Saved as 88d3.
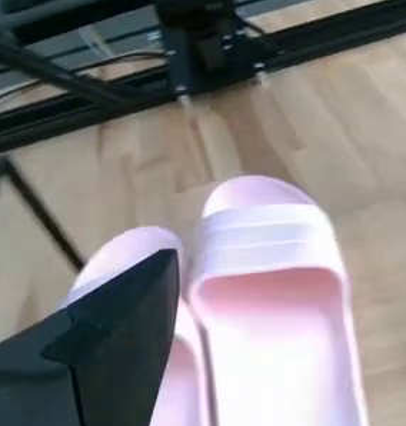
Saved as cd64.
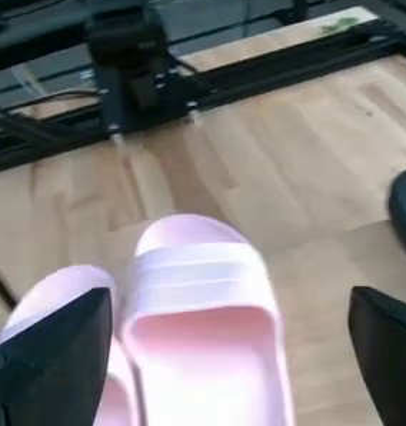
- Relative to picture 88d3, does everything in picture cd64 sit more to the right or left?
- left
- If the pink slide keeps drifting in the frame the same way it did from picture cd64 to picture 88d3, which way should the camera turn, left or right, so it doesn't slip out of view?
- right
